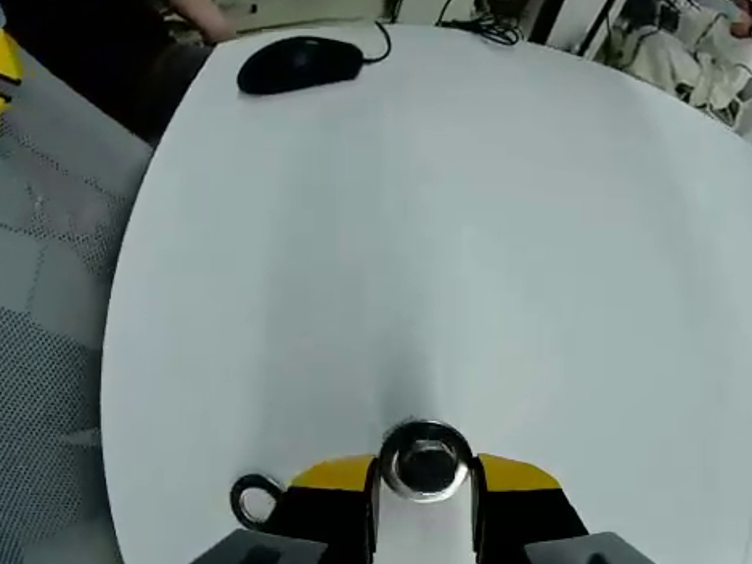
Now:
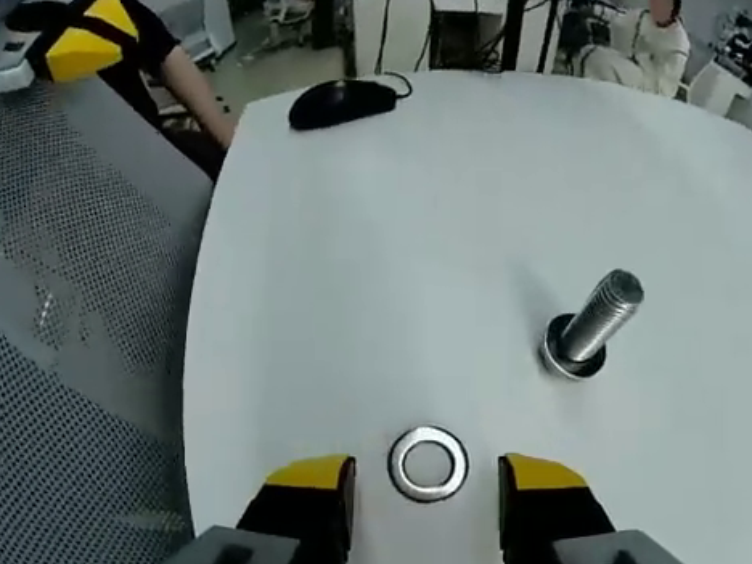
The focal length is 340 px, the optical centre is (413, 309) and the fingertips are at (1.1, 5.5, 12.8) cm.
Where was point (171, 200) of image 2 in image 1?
[105, 170]
